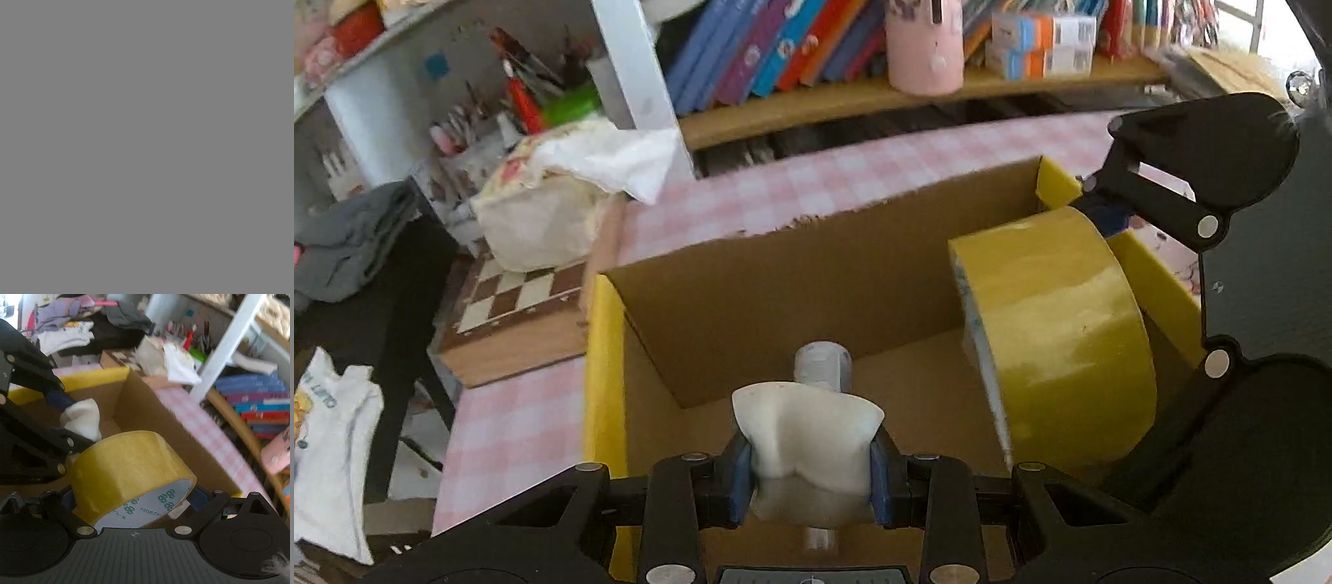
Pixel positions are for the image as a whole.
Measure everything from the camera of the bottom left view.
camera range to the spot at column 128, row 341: 57.7 cm.
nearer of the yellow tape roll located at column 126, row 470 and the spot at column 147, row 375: The yellow tape roll located at column 126, row 470.
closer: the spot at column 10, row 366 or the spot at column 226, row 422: The spot at column 10, row 366.
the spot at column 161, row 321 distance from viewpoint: 64.5 cm.
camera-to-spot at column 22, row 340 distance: 9.4 cm.
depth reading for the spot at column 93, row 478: 8.2 cm.
